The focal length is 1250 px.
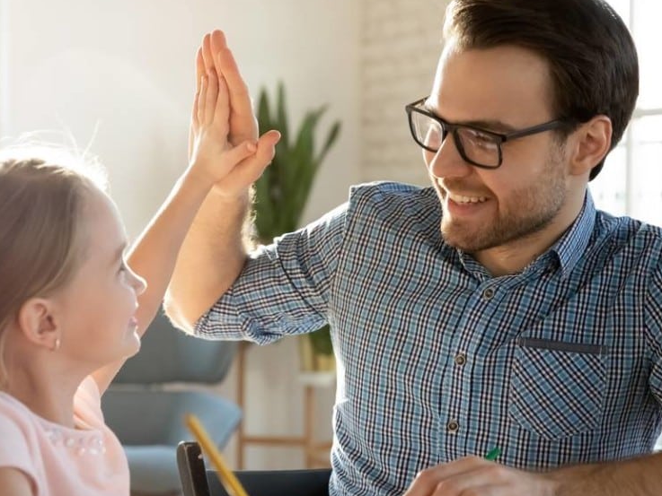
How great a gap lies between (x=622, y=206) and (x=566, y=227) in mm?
2509

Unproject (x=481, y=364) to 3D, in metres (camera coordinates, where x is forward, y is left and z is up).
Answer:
(2.00, -0.24, -0.19)

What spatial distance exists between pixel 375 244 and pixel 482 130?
307 millimetres

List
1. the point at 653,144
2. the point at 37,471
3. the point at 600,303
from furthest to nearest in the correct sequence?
the point at 653,144, the point at 600,303, the point at 37,471

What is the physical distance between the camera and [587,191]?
7.12ft

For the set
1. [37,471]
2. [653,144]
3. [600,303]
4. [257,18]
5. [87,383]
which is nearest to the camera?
[37,471]

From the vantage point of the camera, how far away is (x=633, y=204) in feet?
14.6

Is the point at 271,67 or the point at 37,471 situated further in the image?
the point at 271,67

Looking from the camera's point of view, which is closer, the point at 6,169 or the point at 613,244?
the point at 6,169

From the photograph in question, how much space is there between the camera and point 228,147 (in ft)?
6.41

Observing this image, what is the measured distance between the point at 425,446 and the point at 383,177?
12.2 feet

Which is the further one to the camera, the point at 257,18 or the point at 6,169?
the point at 257,18

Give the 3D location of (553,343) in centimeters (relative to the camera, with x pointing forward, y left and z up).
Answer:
(197, -35, -15)

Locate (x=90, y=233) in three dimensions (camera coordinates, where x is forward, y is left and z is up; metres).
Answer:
(1.44, 0.28, 0.02)

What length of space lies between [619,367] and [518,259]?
0.87ft

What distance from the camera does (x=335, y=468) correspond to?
2166 millimetres

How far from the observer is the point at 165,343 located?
5.04 m

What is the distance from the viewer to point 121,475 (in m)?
1.47

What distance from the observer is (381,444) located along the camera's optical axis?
2086mm

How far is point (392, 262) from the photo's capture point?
2181 mm

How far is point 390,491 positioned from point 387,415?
0.41 feet

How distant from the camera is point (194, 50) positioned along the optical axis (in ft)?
18.2

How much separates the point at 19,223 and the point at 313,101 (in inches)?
176
